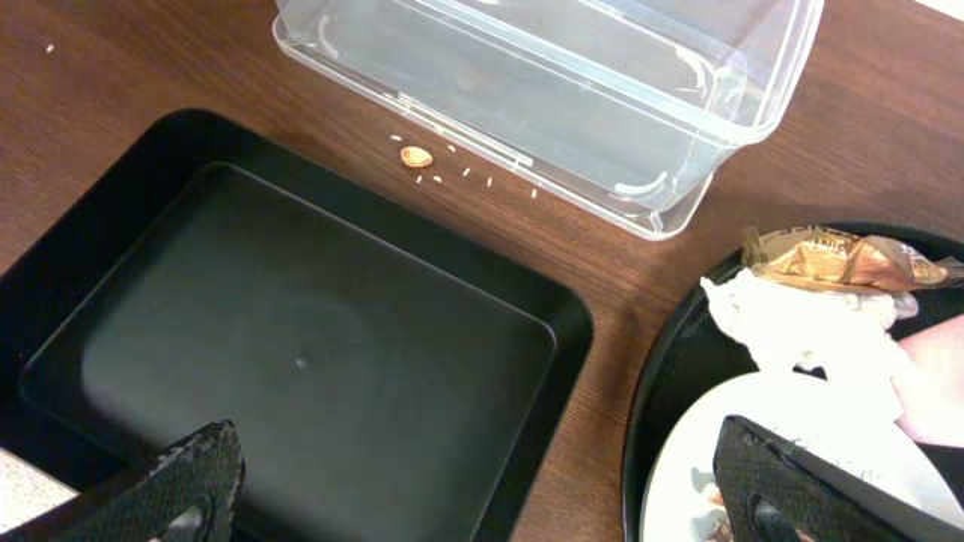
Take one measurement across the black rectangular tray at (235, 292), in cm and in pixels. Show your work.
Actual size: about 27.2 cm
Edges: (35, 247), (528, 491)
Size in pixels = sqrt((528 - 35)^2 + (491 - 247)^2) = 550 px
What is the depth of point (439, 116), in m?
0.336
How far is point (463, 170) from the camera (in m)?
0.328
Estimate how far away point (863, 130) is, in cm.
37.9
